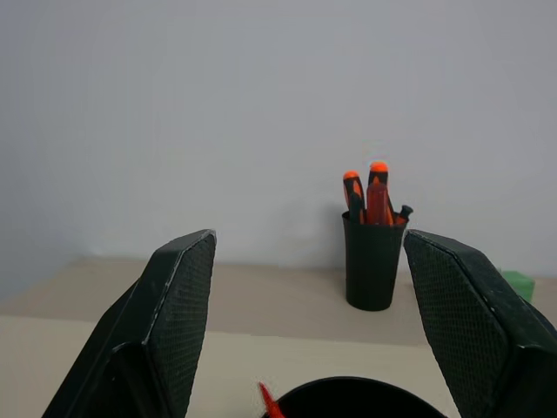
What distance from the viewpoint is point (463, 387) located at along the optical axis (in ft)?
0.233

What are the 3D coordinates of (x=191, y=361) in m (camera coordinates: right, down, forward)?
(-0.020, 0.034, 0.077)

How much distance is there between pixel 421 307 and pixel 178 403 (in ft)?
0.214

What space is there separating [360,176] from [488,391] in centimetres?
48.4

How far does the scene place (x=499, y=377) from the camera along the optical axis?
0.060 metres

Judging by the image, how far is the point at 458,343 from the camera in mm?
73

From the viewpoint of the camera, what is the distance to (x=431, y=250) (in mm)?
85

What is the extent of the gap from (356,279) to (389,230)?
0.078 metres

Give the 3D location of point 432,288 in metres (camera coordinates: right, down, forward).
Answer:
(0.038, 0.020, 0.085)

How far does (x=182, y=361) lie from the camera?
71 mm

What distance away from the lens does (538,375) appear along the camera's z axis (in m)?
0.057

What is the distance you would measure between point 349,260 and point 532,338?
40.6cm

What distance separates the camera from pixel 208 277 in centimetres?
9.7

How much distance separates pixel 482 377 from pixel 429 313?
0.079ft

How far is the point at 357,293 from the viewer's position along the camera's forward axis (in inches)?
17.73

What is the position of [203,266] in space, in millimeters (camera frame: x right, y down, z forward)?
(-20, 15, 91)

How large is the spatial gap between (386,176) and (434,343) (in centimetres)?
38.9

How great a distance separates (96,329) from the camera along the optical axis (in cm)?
6.2
